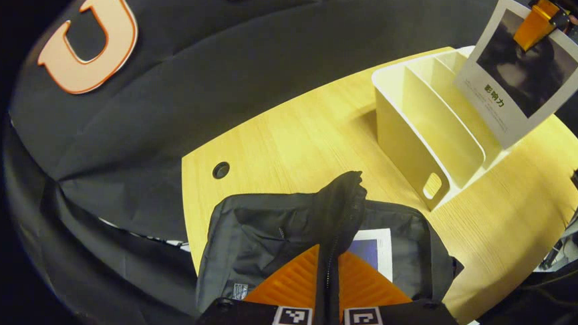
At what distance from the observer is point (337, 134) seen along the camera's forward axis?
20.12 inches

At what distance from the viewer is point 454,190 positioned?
1.111ft

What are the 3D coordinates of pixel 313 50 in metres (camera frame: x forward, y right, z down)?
(0.473, 0.050, -0.324)

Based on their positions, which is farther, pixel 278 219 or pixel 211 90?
pixel 211 90

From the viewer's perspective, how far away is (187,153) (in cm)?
64.1

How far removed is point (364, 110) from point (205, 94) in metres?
0.416

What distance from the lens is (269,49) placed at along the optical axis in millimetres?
432

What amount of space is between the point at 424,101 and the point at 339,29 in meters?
0.304

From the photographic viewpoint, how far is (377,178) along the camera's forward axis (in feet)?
1.366

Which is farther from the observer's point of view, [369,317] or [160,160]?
[160,160]

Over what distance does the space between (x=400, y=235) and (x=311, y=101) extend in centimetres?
47.9

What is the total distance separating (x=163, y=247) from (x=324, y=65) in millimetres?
984

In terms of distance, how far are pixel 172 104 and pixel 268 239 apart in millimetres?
425

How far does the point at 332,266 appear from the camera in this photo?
0.106 meters

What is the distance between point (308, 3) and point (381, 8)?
8.39 inches

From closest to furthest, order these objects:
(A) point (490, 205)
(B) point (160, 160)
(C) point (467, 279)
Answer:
(C) point (467, 279)
(A) point (490, 205)
(B) point (160, 160)

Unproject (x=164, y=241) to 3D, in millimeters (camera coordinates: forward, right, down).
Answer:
(831, -610, 411)

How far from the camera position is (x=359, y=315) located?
5.8 cm

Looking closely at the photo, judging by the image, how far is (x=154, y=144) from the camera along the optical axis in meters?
0.546

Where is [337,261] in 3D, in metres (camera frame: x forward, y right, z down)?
(0.111, 0.026, 0.067)

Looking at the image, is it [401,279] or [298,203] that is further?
[298,203]

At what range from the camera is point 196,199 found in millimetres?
546

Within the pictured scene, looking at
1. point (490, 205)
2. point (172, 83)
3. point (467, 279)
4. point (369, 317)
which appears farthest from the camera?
point (172, 83)
